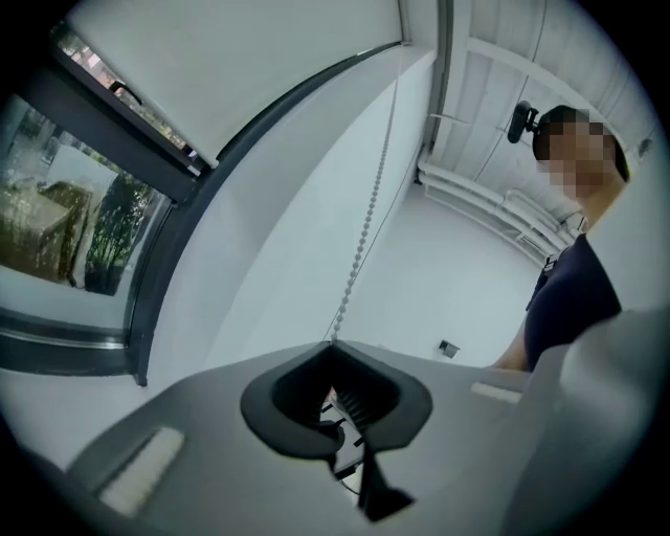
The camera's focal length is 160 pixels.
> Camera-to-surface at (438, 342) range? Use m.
Around 1.35 m.
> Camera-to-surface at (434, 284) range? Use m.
Around 1.49 m.
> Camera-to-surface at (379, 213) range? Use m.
Around 0.77 m.
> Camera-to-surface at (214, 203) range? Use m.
Around 0.29 m.
